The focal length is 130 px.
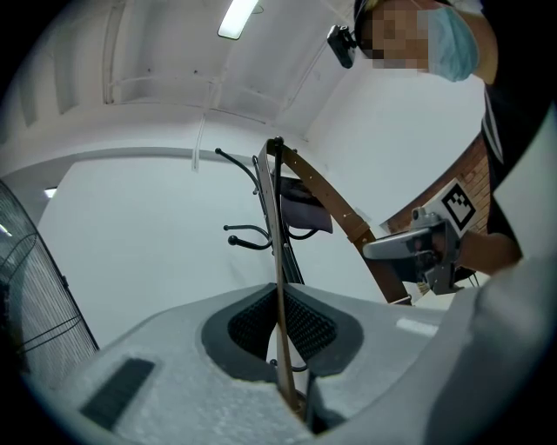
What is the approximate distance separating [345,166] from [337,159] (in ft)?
0.560

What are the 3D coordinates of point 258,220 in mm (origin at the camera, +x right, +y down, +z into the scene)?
(-114, -6, 738)

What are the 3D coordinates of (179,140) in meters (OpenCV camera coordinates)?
(-0.740, -0.607, 0.750)

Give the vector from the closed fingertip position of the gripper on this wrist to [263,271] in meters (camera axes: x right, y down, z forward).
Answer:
(-0.080, 0.178, 0.469)

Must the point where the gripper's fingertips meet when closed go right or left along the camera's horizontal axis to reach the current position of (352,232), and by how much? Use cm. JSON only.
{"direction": "right", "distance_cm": 11.3}

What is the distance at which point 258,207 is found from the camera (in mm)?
793

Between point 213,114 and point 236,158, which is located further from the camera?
point 213,114

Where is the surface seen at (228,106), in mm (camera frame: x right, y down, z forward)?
(-679, -1553, 1370)

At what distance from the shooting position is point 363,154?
122.6 cm

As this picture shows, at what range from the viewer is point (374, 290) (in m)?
0.814

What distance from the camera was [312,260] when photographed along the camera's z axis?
0.734m

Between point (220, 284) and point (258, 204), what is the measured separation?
1.655 ft

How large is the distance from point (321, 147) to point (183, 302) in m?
2.131

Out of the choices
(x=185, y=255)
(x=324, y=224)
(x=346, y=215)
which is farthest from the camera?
(x=185, y=255)

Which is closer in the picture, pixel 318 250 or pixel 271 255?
pixel 271 255

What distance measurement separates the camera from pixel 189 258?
469 mm

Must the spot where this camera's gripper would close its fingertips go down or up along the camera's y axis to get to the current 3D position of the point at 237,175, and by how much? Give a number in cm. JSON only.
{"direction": "up", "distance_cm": 38.1}

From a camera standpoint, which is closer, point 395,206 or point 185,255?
point 185,255

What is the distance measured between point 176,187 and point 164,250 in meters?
0.375

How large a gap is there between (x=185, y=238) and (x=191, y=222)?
90 mm

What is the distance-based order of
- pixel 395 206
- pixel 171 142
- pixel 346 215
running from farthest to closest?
pixel 395 206, pixel 171 142, pixel 346 215

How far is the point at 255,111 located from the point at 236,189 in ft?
5.105

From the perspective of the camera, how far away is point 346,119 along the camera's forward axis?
4.404 feet

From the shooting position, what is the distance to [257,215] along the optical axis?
0.756 m

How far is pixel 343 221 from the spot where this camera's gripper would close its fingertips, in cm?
14.9

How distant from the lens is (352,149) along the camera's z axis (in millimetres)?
1327

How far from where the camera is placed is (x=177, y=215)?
54.2 centimetres
